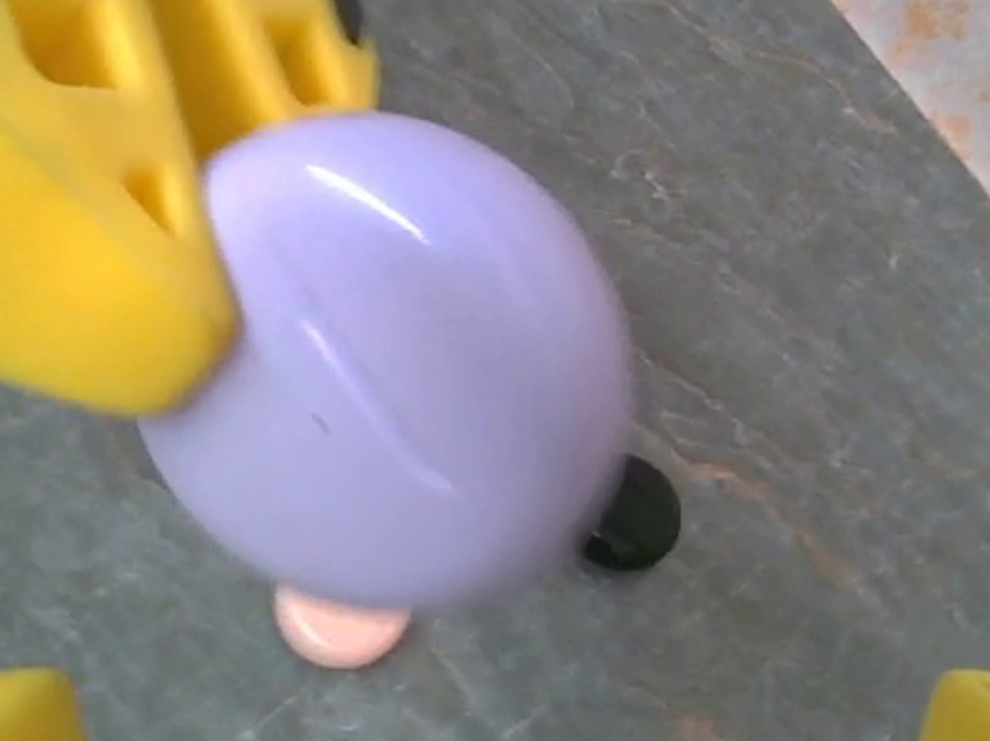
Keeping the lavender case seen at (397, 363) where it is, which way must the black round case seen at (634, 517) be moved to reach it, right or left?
left
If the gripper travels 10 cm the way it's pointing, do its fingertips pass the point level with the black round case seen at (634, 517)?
No
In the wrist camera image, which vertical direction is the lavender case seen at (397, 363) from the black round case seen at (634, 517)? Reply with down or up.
up
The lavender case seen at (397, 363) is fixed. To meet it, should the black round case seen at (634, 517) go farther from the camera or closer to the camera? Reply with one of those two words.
closer
